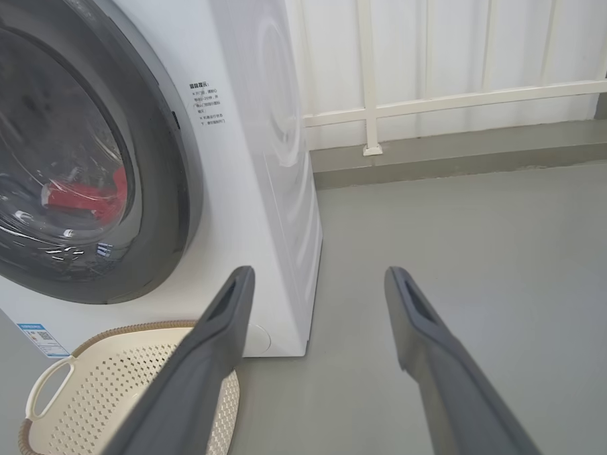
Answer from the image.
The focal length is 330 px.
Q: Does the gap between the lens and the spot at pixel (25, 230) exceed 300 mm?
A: Yep.
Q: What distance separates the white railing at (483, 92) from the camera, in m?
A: Roughly 1.051 m.
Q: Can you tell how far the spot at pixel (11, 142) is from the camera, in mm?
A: Somewhere near 481 mm.
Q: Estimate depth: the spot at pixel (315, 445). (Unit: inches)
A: Estimated at 18.2 in.
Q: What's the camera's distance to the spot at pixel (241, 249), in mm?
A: It's roughly 454 mm from the lens.
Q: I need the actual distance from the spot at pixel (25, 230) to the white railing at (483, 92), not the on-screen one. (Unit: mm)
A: The distance is about 1239 mm.
